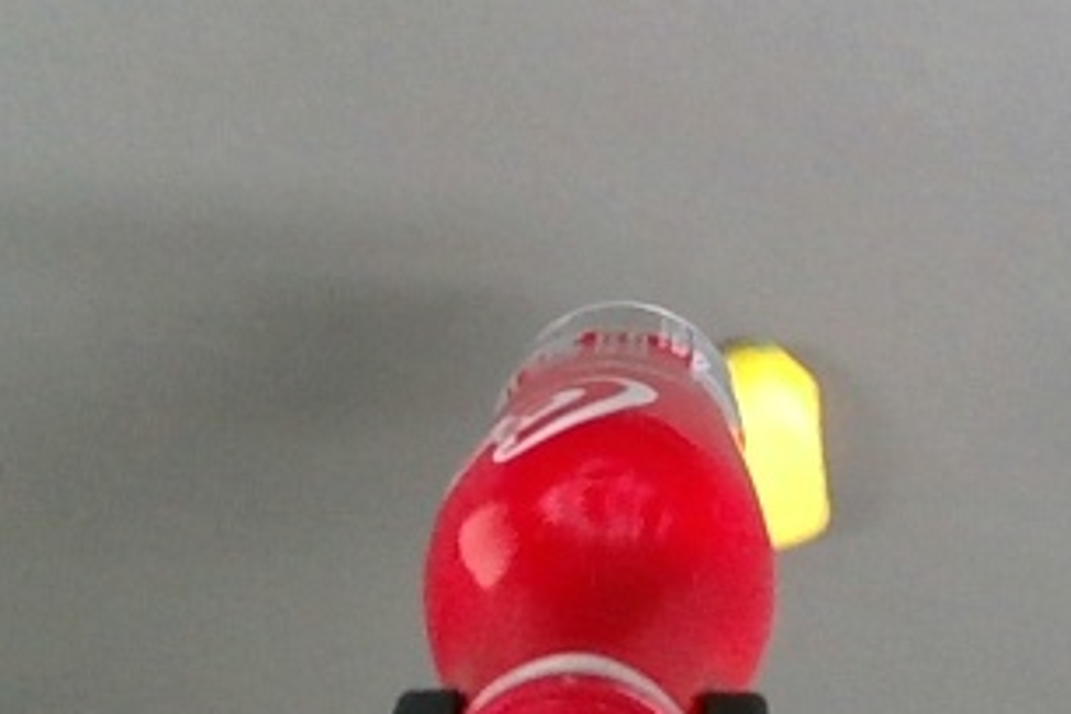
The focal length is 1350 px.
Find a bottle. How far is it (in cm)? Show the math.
Position in the image: (600, 568)
Endpoints: (439, 661), (757, 661)
Apparent size = 757 - 439 = 318 px
Real size ≈ 4.0 cm
Distance = focal length · real size / apparent size = 1350 · 4.0 / 318 = 17.0 cm
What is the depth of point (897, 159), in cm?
51.7
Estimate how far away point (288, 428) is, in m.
0.543
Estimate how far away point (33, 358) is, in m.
0.534
